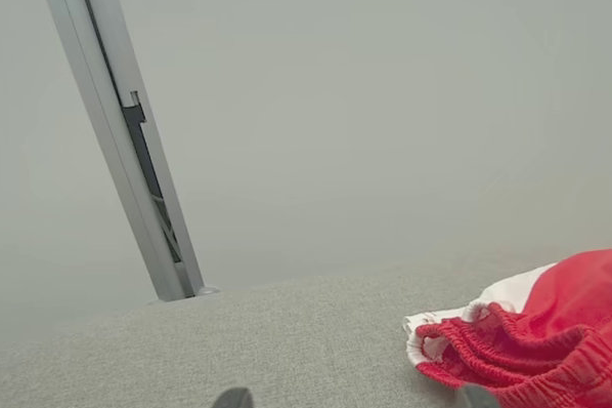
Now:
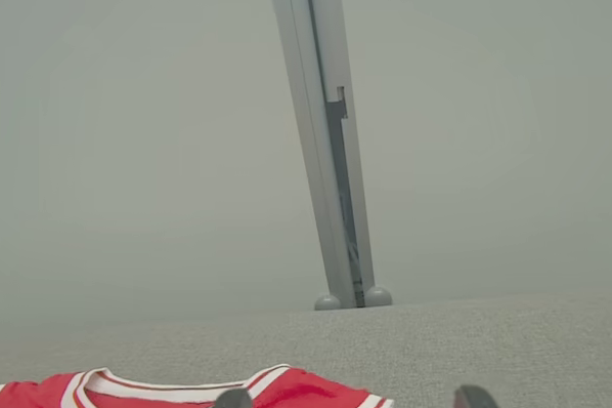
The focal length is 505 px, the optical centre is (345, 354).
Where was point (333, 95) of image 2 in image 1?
[127, 100]
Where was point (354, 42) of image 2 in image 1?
[141, 46]
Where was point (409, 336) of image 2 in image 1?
[205, 317]
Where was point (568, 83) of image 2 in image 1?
[350, 82]
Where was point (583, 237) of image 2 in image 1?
[389, 222]
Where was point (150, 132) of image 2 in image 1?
out of view
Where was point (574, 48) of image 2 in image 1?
[350, 50]
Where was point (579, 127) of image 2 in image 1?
[367, 122]
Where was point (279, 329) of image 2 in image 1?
[77, 328]
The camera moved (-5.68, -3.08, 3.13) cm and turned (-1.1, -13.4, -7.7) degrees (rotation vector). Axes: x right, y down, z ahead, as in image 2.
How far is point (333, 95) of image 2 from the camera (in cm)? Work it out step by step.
Same point in image 1: (127, 100)
Lens distortion: small
Corrected for the turn = (127, 100) rotated by (1.1, 13.4, 7.7) degrees = (288, 86)
Shift in x = 288 - 333 = -45 px
Pixels from centre = 288 - 345 = -57 px
Depth = (focal length * move right - pixels from centre * move ahead) / shift = (505 * (-5.68) - (-57) * 3.13) / (-45) = (-2868.4 - (-178.41)) / (-45) = -2689.99 / (-45) = 59.8 cm
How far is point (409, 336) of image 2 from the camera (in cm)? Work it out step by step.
Same point in image 1: (205, 317)
Lens distortion: small
Corrected for the turn = (205, 317) rotated by (1.1, 13.4, 7.7) degrees = (333, 299)
Shift in x = 333 - 409 = -76 px
Pixels from centre = 333 - 345 = -12 px
Depth = (focal length * move right - pixels from centre * move ahead) / shift = (505 * (-5.68) - (-12) * 3.13) / (-76) = (-2868.4 - (-37.56)) / (-76) = -2830.84 / (-76) = 37.2 cm
